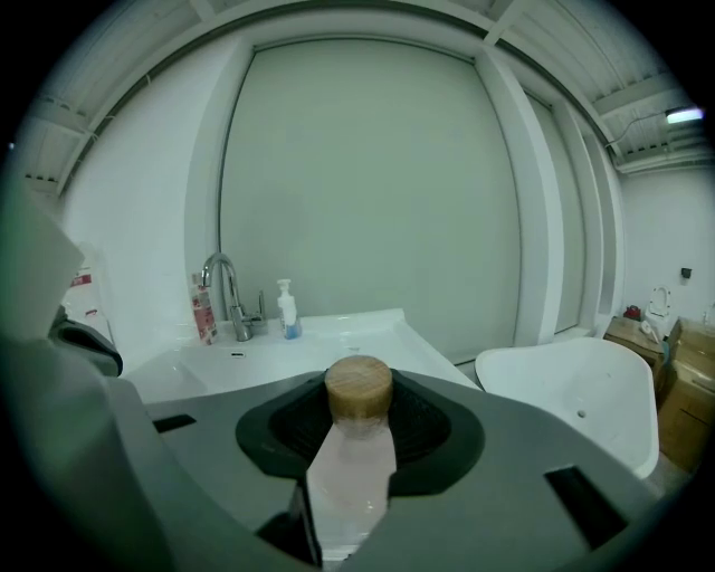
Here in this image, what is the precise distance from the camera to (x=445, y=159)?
62.8 centimetres

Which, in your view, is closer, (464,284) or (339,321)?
(339,321)

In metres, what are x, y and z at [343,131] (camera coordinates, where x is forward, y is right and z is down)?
(0.583, -0.069, -0.670)

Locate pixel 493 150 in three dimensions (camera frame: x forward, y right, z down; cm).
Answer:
(63.0, 73.5, -74.2)

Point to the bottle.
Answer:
(356,458)

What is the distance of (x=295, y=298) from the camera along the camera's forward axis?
664 millimetres

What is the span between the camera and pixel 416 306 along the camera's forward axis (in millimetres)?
711

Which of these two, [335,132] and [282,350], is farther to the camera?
[335,132]

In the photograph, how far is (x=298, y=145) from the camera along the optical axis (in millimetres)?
580

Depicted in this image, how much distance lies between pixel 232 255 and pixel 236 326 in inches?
14.11

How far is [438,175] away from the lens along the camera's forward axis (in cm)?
63.8

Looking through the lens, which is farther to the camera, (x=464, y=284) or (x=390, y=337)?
(x=464, y=284)

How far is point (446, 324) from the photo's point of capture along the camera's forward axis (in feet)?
2.419

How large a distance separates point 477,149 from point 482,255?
0.569 m

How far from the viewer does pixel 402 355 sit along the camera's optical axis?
37.3 centimetres

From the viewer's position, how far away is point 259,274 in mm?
642

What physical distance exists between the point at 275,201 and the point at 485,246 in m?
0.971

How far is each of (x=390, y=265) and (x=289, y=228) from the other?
432 mm
